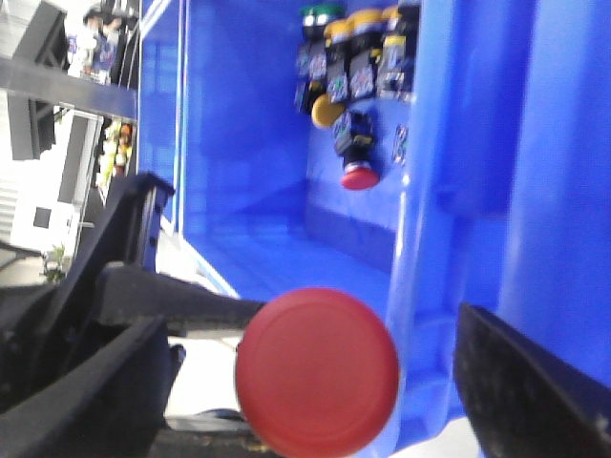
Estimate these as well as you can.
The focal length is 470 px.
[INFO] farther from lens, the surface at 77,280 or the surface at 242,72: the surface at 242,72
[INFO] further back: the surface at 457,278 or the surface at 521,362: the surface at 457,278
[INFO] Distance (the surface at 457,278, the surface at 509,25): 9.0 centimetres
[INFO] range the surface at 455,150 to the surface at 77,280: 14.9 centimetres
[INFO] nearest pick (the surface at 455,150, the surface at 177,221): the surface at 455,150
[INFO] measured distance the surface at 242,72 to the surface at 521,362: 52.8 centimetres
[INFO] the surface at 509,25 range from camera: 15.2 centimetres
